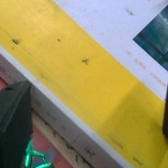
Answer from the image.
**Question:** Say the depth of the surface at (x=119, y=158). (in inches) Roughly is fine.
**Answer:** 4 inches

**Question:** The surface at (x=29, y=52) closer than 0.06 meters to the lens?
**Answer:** No

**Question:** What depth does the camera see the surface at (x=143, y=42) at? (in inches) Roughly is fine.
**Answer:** 5 inches

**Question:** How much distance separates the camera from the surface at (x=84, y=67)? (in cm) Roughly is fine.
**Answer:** 10 centimeters

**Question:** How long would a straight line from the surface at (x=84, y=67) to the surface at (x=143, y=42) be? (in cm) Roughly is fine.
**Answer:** 5 centimeters

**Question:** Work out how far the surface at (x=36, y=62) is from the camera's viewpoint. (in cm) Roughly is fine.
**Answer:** 10 centimeters

